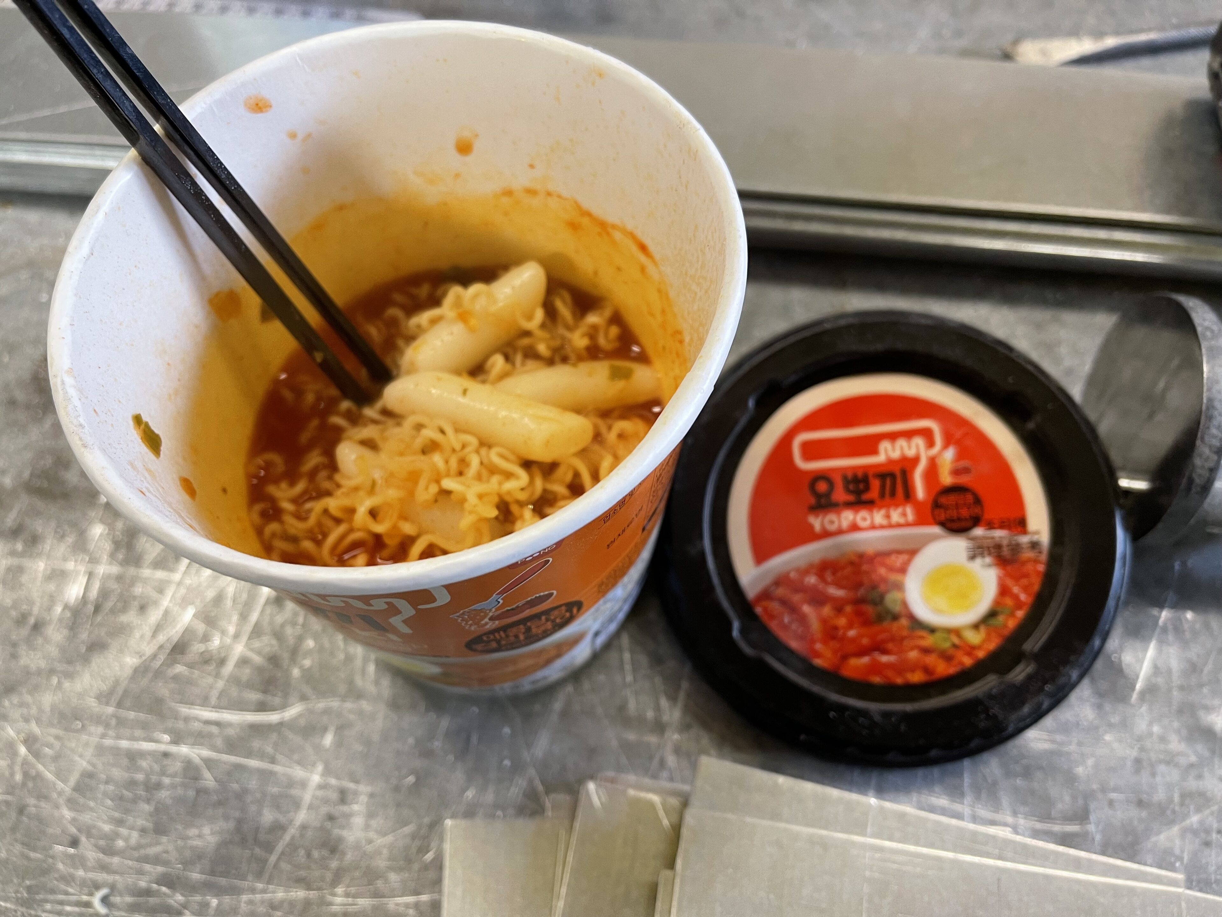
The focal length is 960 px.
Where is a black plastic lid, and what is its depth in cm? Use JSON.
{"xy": [945, 514], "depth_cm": 19.2}
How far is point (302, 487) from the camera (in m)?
0.171
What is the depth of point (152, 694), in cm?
19.0
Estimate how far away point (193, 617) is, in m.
0.196
